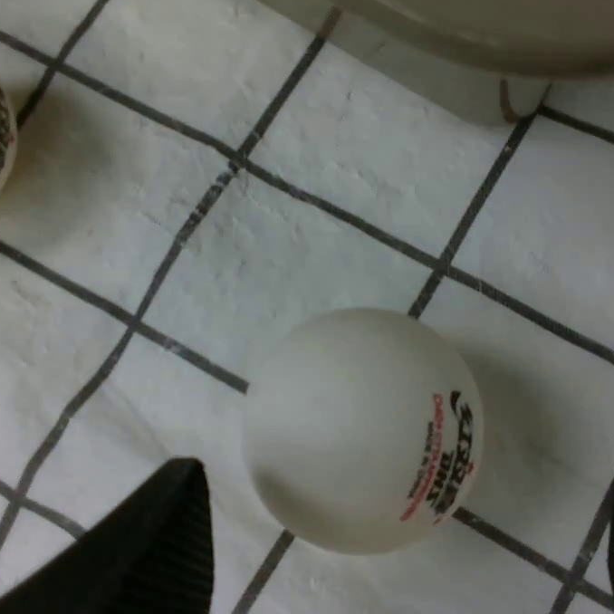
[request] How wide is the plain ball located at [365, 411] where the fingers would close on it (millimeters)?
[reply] 38 mm
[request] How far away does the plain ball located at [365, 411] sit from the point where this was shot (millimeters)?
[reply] 120 mm
